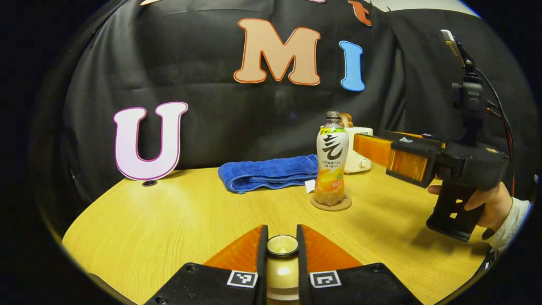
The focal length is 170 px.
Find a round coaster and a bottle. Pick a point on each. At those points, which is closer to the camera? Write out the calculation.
Round coaster: at (345, 203), depth ≈ 33.2 cm
Bottle: at (333, 138), depth ≈ 28.6 cm
Compare the depths: 28.6 < 33.2
Answer: bottle
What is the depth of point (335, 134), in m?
0.285
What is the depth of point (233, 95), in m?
0.575
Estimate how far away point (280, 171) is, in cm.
50.8
